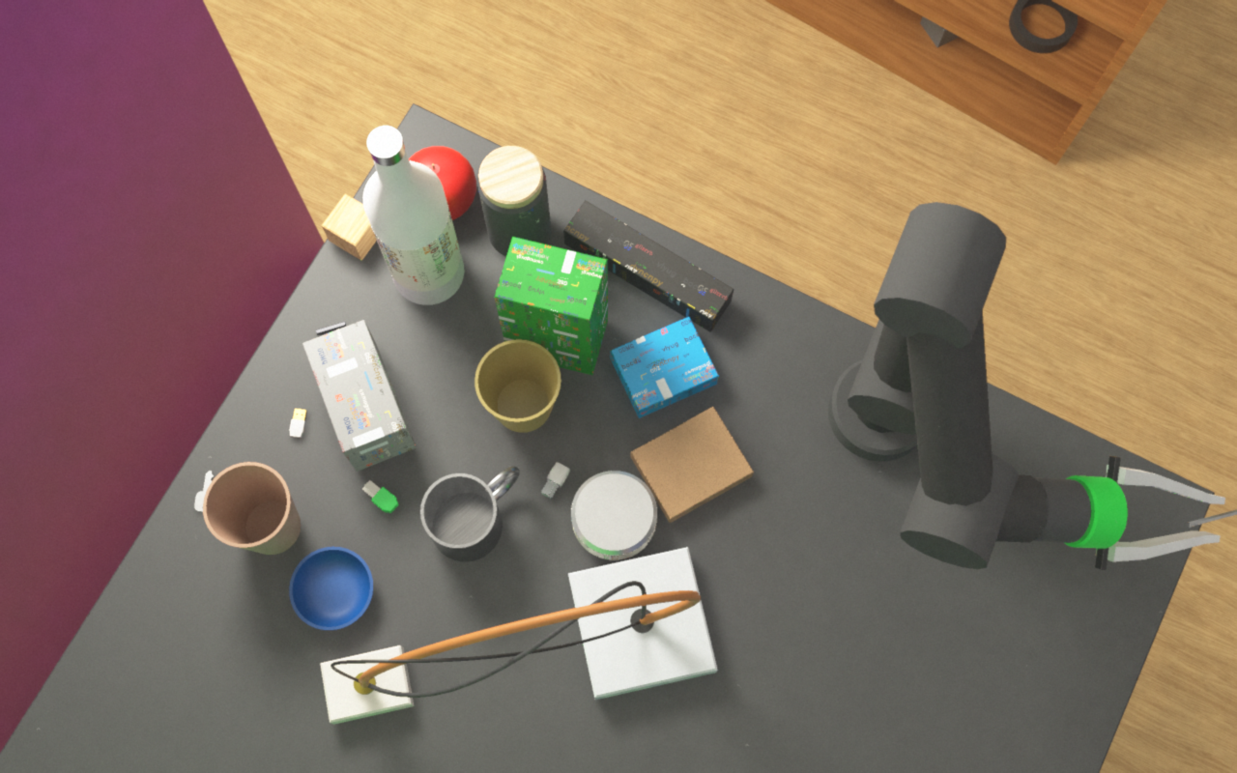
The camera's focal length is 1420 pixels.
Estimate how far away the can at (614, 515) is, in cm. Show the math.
Physical size ≈ 8.8 cm
Edge pixels: (614, 471), (614, 559)
Apparent size = 559 − 471 = 88 px
Depth = focal length × physical size ÷ apparent size = 1420 × 8.8 ÷ 88 = 142.0 cm
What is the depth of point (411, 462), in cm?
144.7
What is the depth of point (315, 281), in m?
1.50
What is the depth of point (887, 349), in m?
1.23
